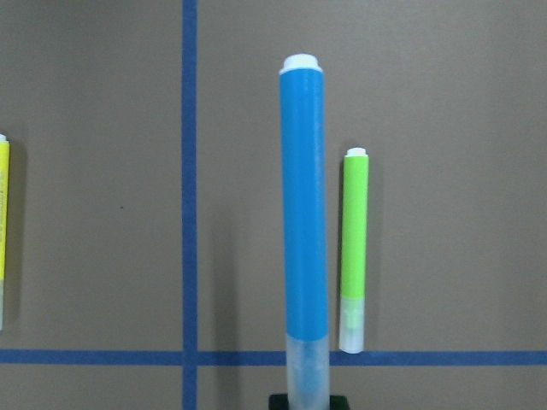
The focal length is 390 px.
the green pen at <355, 160> how wide
(in mm)
Approximately 15 mm

Along whichever side is longest, how long is the green pen at <355, 160> in mm?
Approximately 132 mm

If I'm looking through this camera, how far away is the blue pen at <301, 76> in mm?
Approximately 121 mm

Work out how far the yellow pen at <4, 145> is from the camera's viewpoint. (in mm)
Approximately 258 mm

what is distance of the green pen at <355, 160> to the camera
(in mm)
Approximately 251 mm

